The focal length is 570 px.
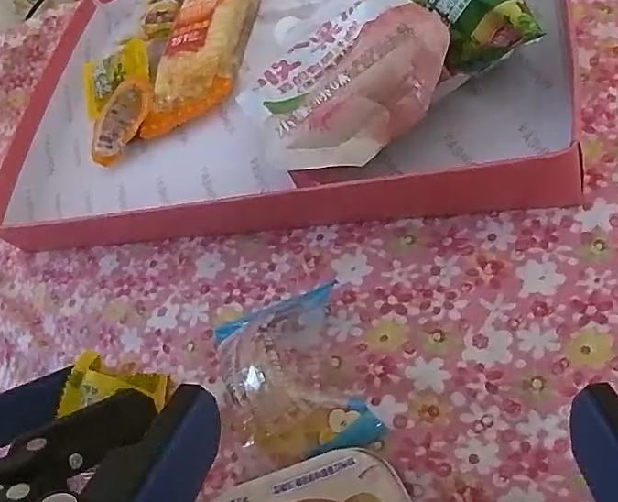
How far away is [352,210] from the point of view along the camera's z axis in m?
0.180

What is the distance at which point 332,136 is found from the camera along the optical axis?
16.9 cm

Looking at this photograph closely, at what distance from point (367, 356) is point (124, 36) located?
237 mm

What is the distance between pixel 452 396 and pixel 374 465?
31 millimetres

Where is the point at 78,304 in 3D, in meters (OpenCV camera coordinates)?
(-0.106, 0.024, 0.242)

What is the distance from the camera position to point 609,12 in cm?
18.4

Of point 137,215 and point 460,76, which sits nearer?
point 460,76

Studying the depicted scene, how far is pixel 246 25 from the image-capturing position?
0.262 metres

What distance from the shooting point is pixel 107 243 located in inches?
9.74

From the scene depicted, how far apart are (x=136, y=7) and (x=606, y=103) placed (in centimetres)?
26.2

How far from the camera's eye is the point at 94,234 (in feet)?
0.779

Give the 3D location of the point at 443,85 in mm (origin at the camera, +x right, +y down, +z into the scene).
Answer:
(42, -53, 169)

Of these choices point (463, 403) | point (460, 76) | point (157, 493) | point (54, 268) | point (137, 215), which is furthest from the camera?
point (54, 268)

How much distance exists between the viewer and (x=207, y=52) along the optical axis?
0.244 metres

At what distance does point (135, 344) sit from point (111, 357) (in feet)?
0.047

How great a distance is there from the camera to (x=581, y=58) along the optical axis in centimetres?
18.2

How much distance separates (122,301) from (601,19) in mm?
226

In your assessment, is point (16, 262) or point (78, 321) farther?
point (16, 262)

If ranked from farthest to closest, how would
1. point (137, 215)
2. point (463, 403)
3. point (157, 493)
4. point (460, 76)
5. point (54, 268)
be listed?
point (54, 268) > point (137, 215) > point (460, 76) > point (463, 403) > point (157, 493)

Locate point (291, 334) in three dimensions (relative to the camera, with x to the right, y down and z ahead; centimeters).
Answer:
(-0.6, 2.6, 17.5)

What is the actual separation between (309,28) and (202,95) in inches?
2.28

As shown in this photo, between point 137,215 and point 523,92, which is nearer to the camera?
point 523,92

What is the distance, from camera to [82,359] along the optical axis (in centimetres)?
20.4
